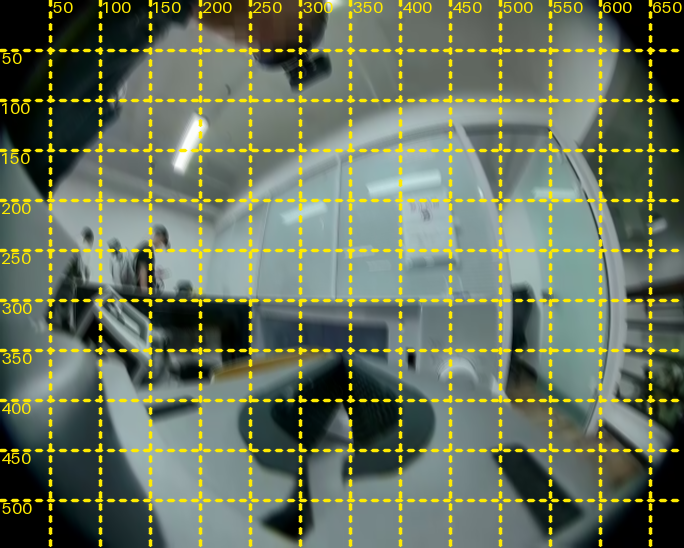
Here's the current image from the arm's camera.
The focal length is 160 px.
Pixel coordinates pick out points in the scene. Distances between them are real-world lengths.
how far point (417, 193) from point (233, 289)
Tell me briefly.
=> 2.40 m or so.
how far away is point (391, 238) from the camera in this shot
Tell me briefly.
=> Looks like 1.02 m.
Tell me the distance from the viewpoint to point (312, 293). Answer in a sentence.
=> Point (312, 293) sits about 1.27 m away.
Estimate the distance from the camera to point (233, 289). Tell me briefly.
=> 2.00 m, roughly.
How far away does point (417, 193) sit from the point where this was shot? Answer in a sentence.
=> It's roughly 0.96 m from the lens.
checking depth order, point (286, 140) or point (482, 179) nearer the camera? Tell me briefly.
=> Looks like point (482, 179).
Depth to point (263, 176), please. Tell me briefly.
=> About 2.09 m from the camera.
